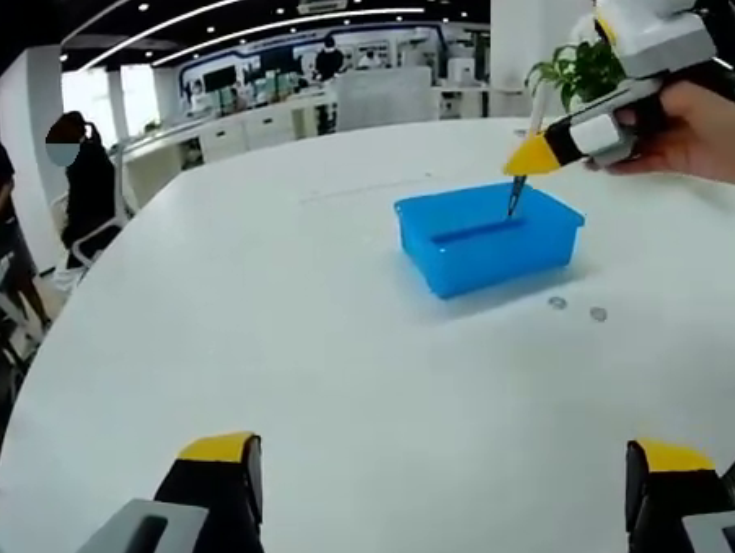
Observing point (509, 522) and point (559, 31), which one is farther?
point (559, 31)

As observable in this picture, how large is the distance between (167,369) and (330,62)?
5196mm

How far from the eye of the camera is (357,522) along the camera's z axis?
0.157 meters

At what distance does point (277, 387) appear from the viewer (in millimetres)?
248

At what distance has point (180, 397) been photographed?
250mm

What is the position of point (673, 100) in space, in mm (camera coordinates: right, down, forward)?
(178, -111, 125)

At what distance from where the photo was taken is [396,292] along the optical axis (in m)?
0.322

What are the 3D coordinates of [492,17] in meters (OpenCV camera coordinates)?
(1.075, -2.596, 2.536)

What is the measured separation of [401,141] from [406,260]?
22.85 inches

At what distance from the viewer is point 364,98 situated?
1.506 meters

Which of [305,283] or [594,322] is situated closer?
[594,322]

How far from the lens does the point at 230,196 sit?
65.0 cm

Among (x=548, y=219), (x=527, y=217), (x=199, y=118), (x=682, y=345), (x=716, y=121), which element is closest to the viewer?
(x=716, y=121)

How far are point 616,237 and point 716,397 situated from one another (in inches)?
10.03

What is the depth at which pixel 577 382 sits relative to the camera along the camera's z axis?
202mm

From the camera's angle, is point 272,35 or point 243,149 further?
point 272,35

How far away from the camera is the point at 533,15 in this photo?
1.999m

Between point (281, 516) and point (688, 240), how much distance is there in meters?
0.546

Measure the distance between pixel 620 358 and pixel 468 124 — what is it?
950 millimetres

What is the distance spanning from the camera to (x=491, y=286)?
0.306 meters

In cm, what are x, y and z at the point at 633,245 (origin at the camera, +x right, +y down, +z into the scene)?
(31.9, -3.8, 32.6)

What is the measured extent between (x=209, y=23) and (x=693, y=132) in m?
5.905

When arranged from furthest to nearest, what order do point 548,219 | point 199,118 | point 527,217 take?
point 199,118 > point 527,217 > point 548,219
